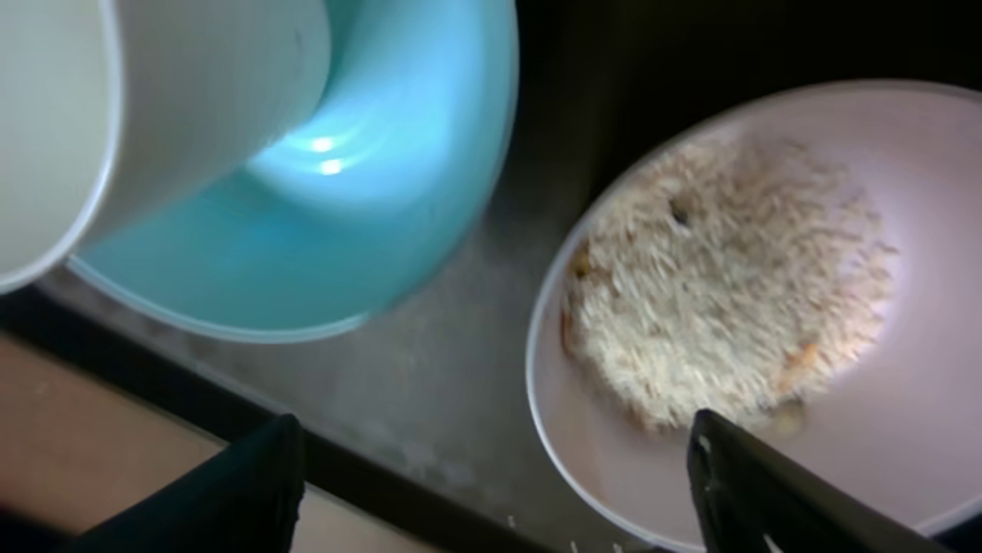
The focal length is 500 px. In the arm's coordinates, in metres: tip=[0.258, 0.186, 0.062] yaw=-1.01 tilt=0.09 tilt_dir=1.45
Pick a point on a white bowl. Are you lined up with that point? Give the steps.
White bowl: at (887, 440)
Going straight down, the gripper lands at: (503, 300)
Offset right in the image ≈ 0.118 m
Offset up in the image ≈ -0.034 m
Image right, in the arm's axes = (cos(yaw), sin(yaw)) = (cos(-1.01), sin(-1.01)) = (0.532, -0.847)
Image up, in the arm's axes = (-sin(yaw), cos(yaw)) = (0.847, 0.532)
Move = offset right * image right + offset up * image up = 0.118 * (0.532, -0.847) + (-0.034) * (0.847, 0.532) = (0.034, -0.118) m
Target = tip + move = (0.258, 0.186) + (0.034, -0.118) = (0.292, 0.068) m
Distance to move = sqrt(0.034^2 + (-0.118)^2) = 0.123 m
Lined up (within 0.02 m)? 0.123 >= 0.02, so no
